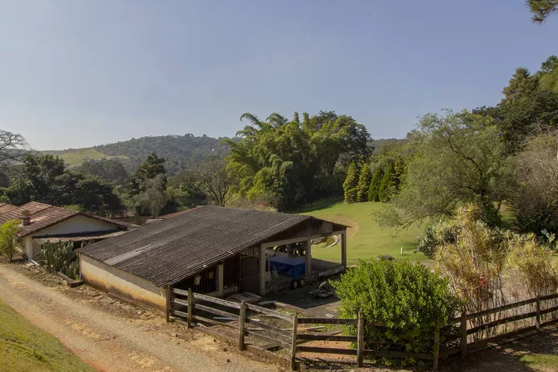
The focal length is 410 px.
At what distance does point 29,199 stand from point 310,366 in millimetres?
50893

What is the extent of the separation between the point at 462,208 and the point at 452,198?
55.3 feet

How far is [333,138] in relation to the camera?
54736 millimetres

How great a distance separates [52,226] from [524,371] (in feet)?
89.2

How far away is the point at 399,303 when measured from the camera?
9.00m

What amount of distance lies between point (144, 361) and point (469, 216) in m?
9.38

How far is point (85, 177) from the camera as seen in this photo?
178 feet

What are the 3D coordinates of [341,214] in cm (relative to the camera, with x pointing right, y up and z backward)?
(667, -304, -4379)

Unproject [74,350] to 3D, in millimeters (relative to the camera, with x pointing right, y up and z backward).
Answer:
(-5517, -4461, -11413)

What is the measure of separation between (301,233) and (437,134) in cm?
1394

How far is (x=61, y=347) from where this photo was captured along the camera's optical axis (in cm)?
1063

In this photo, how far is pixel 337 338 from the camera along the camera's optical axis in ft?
31.0

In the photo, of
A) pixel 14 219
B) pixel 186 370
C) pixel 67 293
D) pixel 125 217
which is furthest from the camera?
pixel 125 217

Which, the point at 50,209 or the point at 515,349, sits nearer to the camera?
the point at 515,349

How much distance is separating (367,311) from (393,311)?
23.5 inches

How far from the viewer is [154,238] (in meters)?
20.3

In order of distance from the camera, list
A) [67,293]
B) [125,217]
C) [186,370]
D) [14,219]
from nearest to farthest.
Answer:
[186,370] → [67,293] → [14,219] → [125,217]

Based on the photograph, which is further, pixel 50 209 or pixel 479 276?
pixel 50 209

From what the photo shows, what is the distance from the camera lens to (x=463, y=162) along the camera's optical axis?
88.2 feet

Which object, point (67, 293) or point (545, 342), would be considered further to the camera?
point (67, 293)

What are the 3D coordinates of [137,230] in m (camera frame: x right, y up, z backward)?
(-7.78, -2.43, -23.00)

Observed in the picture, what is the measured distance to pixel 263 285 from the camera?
55.7 feet

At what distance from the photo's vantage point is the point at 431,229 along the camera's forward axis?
81.9 feet
